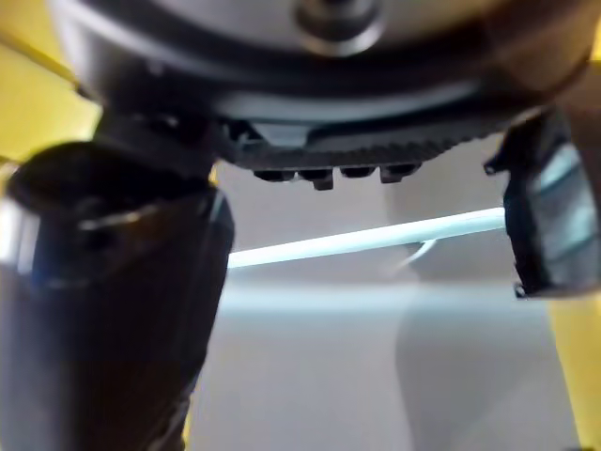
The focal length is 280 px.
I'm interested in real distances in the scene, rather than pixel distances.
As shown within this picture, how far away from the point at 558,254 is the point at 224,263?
0.302 ft

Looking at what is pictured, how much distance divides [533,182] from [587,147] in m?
0.049

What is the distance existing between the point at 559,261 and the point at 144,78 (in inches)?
4.34

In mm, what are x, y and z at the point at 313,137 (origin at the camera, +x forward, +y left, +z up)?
(64, -2, 21)

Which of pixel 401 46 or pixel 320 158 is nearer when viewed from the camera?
pixel 401 46

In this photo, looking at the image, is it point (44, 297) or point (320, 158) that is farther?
point (320, 158)

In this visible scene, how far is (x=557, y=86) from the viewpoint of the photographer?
0.160 feet

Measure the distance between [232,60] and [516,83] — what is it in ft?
0.160

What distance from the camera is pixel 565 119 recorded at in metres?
0.072

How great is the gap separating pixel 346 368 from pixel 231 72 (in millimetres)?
752

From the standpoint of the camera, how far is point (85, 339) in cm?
4.6

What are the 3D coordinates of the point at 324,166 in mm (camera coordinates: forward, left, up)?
(82, -5, 18)

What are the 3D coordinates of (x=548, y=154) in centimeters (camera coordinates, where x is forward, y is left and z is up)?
(7.7, -6.6, 2.1)

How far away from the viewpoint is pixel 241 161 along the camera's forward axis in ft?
0.256

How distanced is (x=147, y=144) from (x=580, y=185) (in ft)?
0.337

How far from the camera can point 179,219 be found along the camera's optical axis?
0.052m

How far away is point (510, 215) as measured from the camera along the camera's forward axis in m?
0.095

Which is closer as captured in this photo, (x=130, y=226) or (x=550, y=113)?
(x=130, y=226)

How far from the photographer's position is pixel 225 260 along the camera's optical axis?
0.223 ft

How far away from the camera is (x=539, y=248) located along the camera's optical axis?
8.5cm

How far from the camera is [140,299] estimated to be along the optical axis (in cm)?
4.9
